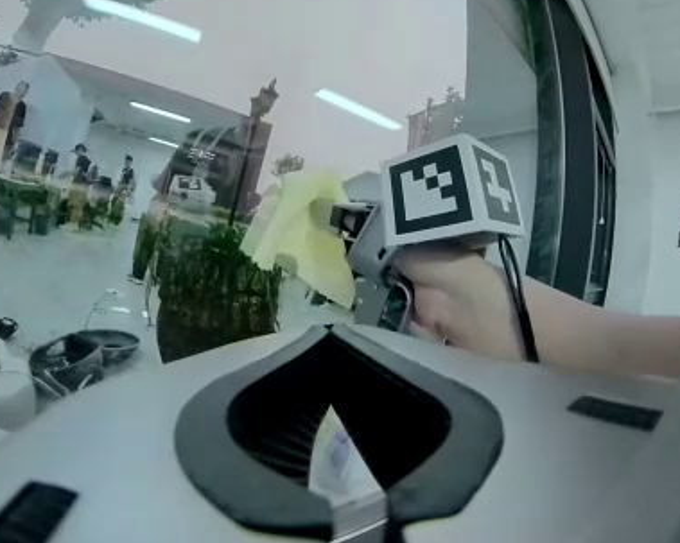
**Question:** Using depth, how far is the spot at 401,137 from the spot at 270,94?
**Answer:** It comes to 35.9 centimetres.

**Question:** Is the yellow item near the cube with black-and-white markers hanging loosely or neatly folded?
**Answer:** Hanging loosely

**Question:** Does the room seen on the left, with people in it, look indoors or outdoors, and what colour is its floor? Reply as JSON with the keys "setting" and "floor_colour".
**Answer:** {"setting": "indoors", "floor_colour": "white"}

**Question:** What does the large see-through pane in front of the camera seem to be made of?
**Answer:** Glass

